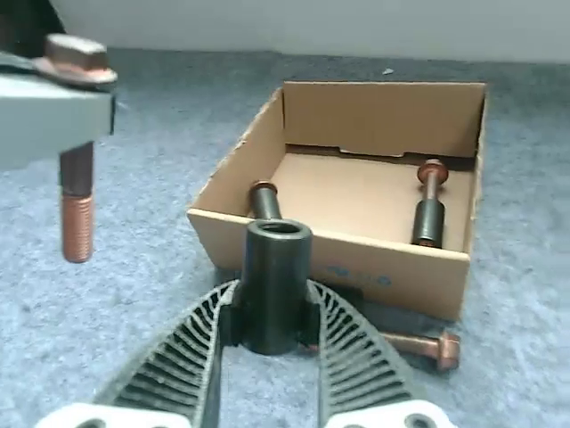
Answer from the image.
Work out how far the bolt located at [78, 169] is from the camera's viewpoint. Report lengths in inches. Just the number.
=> 5.1
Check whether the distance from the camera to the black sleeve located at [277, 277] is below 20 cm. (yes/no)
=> yes
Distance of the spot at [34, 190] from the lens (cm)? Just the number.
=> 37.1
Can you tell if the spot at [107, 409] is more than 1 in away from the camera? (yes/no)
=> yes
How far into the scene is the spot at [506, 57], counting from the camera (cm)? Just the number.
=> 38.6
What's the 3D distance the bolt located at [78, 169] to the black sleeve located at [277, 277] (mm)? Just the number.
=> 77
